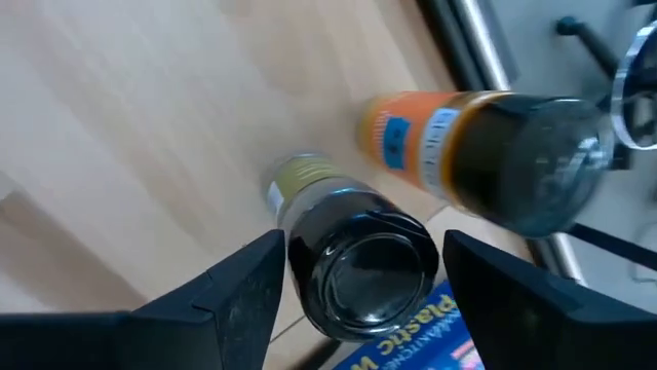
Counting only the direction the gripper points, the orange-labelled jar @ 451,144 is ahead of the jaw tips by 2.1cm.
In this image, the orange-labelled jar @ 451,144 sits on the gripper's right.
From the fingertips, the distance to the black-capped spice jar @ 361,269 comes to 1.7cm.
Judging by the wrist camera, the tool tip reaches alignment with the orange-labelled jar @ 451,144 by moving up.
